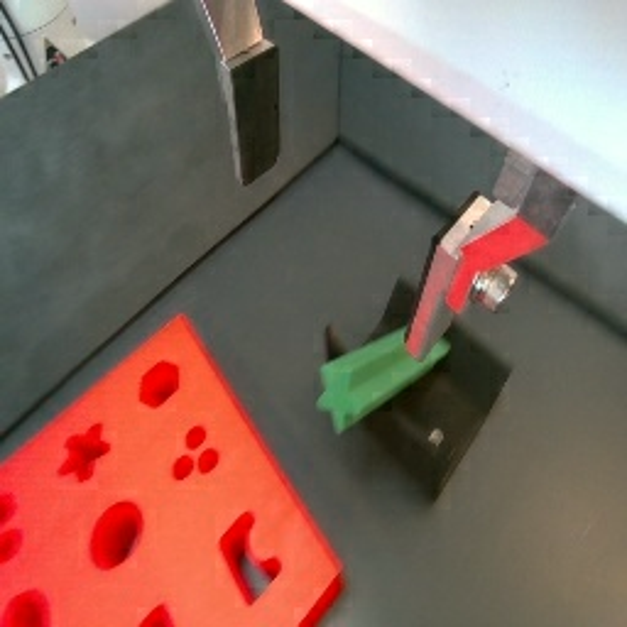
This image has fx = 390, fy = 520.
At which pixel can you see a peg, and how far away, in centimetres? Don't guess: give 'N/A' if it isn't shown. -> (371, 380), 26.6 centimeters
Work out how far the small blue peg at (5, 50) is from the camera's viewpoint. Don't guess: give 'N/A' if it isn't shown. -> N/A
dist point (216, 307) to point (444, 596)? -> 30.5 centimeters.
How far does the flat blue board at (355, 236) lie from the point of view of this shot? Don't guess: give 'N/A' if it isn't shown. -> N/A
